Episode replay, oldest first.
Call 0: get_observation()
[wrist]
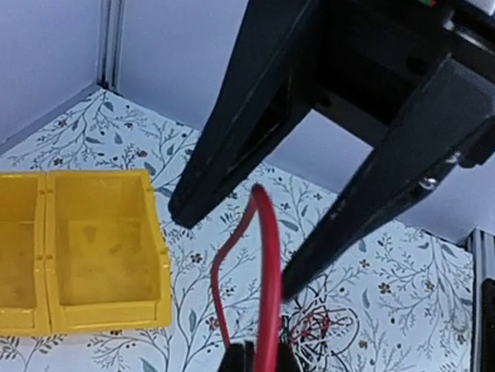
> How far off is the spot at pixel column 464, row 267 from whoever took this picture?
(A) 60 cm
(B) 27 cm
A
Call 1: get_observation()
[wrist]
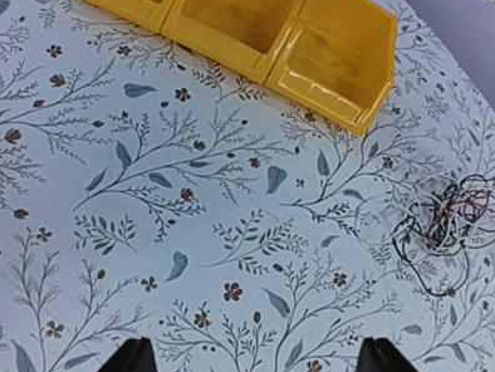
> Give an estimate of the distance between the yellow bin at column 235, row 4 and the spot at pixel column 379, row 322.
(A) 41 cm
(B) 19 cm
A
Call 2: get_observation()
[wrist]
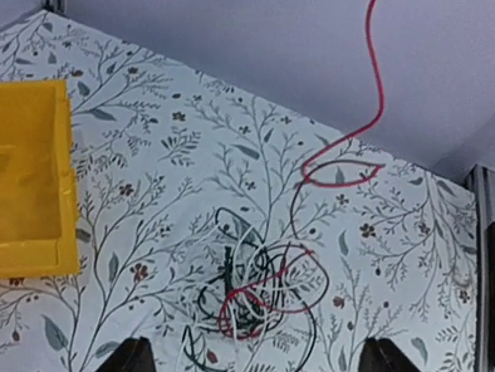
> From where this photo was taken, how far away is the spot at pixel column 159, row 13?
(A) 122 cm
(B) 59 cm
B
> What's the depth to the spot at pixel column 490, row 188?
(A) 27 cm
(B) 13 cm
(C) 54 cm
C
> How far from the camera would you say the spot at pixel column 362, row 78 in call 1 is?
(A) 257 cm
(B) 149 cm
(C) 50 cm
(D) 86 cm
C
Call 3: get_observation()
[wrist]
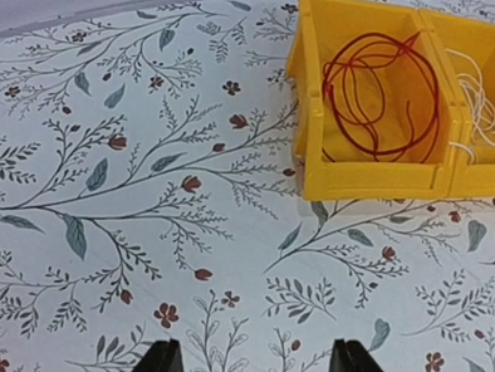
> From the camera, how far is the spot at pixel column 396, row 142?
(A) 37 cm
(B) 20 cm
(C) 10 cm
A
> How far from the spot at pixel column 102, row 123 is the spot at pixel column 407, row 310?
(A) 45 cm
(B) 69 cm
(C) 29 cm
C
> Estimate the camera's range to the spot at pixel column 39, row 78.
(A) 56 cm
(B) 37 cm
B
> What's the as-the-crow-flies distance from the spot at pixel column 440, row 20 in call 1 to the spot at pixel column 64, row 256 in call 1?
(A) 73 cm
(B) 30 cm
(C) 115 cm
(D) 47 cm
A
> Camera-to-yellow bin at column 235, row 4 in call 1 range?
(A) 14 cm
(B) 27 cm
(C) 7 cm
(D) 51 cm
D
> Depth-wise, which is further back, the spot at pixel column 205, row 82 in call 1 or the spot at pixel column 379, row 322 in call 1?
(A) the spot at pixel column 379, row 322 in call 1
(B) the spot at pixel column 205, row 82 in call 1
B
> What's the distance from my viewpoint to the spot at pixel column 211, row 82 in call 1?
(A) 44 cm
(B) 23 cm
A
